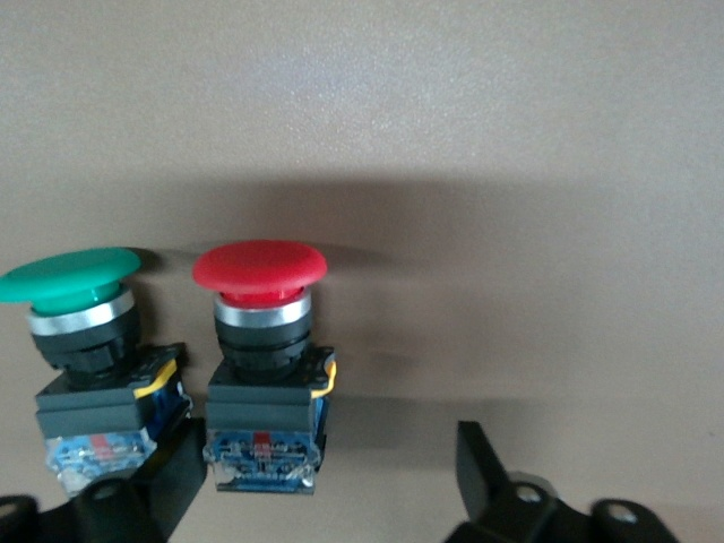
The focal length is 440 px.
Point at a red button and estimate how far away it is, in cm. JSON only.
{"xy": [260, 272], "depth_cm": 12.3}
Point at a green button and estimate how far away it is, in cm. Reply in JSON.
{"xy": [71, 282], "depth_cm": 12.2}
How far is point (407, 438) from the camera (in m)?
0.166
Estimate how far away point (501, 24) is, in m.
0.128
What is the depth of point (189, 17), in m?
0.129
